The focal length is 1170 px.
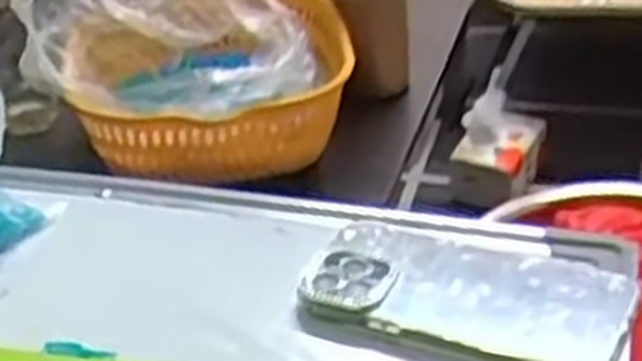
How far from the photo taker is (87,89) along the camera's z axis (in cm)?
81.6

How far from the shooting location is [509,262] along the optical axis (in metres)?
0.619

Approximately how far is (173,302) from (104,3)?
0.348 m

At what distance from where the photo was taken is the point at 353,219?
0.662 metres

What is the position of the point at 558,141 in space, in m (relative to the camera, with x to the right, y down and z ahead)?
(0.313, -0.051, 1.553)

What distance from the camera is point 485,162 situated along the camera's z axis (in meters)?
1.486

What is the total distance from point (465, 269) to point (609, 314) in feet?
0.253

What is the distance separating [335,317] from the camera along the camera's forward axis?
597mm

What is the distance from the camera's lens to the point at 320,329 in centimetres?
59.8

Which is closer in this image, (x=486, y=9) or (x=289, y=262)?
(x=289, y=262)

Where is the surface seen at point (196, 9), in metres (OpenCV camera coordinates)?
(-0.103, -0.140, 0.956)

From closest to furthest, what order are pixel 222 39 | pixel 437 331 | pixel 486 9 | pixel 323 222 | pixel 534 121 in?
pixel 437 331
pixel 323 222
pixel 222 39
pixel 534 121
pixel 486 9

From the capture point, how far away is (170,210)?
69.0cm

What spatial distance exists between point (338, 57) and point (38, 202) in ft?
0.922

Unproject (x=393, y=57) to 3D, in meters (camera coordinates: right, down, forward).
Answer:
(0.060, -0.102, 0.971)

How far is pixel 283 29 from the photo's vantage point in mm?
899

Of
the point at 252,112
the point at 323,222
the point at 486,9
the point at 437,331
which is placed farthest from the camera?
the point at 486,9

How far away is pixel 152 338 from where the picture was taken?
24.28 inches

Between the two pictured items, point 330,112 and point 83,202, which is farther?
point 330,112

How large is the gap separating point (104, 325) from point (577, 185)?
0.814 meters

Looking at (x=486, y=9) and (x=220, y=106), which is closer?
(x=220, y=106)

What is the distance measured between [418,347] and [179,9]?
1.522ft

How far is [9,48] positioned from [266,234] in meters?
0.409
